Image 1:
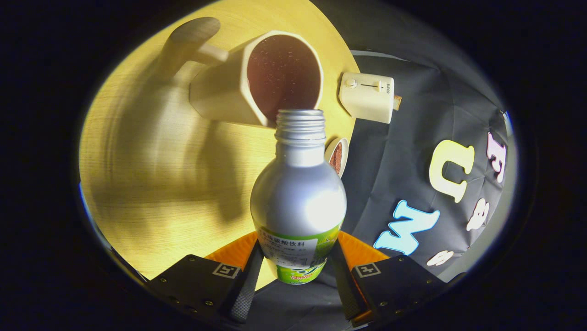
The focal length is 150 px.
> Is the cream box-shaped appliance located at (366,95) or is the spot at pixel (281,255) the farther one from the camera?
The cream box-shaped appliance located at (366,95).
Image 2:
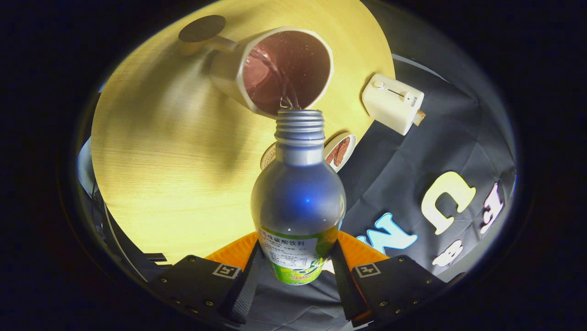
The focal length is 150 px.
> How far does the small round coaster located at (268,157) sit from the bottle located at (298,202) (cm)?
Roughly 27.9 cm.
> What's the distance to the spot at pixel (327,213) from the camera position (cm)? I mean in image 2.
Roughly 8.1 cm.
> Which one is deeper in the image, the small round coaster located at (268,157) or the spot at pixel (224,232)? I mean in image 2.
The spot at pixel (224,232).
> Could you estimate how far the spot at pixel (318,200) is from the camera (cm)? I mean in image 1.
Roughly 7.8 cm.
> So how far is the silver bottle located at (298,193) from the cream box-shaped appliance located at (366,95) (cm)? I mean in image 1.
Roughly 41.0 cm.
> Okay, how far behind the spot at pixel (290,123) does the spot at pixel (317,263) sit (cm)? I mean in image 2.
Roughly 2.9 cm.
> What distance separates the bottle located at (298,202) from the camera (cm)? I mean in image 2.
Roughly 7.7 cm.
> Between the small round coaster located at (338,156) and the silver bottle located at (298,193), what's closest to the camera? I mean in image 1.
The silver bottle.
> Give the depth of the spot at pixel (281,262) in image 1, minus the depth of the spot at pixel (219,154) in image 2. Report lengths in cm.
-15.7 cm.
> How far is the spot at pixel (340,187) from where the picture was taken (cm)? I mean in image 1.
Roughly 8.9 cm.
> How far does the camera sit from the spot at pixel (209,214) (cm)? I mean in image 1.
Roughly 21.9 cm.
